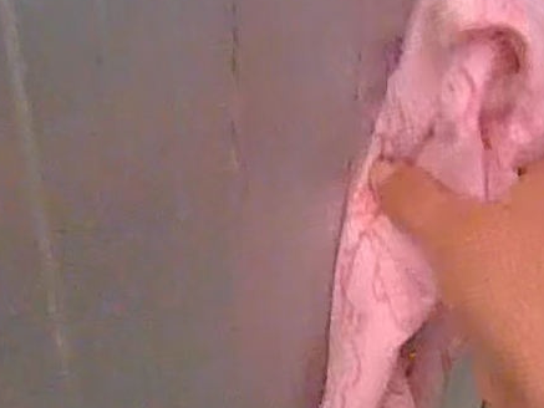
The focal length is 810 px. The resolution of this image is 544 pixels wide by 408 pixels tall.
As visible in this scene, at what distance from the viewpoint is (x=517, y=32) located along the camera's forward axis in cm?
24.4

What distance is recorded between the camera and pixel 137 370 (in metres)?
0.555

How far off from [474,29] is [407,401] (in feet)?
0.538

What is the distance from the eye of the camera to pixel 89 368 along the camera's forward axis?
1.726 ft

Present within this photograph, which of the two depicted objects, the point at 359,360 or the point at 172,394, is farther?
the point at 172,394

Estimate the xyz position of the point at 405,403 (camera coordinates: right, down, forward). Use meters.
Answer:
(0.056, 0.084, 0.338)

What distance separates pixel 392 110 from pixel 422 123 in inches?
0.61

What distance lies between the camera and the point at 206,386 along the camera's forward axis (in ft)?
1.919

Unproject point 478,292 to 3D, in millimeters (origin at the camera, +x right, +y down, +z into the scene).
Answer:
(71, 30, 274)

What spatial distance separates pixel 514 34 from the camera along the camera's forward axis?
0.802 ft

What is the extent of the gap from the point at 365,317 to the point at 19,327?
26.7cm

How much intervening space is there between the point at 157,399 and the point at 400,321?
306 millimetres

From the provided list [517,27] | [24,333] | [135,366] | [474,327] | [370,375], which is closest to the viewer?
[517,27]

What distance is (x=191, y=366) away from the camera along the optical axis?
1.919ft

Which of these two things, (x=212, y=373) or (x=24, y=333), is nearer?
(x=24, y=333)

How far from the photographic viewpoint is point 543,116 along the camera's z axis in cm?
25.7

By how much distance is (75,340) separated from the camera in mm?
526

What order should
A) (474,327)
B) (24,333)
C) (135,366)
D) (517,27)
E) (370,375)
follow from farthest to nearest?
1. (135,366)
2. (24,333)
3. (370,375)
4. (474,327)
5. (517,27)

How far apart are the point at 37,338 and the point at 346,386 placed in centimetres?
25.4

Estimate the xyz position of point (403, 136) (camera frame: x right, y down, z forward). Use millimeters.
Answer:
(49, -25, 296)

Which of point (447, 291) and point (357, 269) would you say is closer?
point (447, 291)

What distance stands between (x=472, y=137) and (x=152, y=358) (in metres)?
0.359

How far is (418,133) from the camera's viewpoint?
0.289m
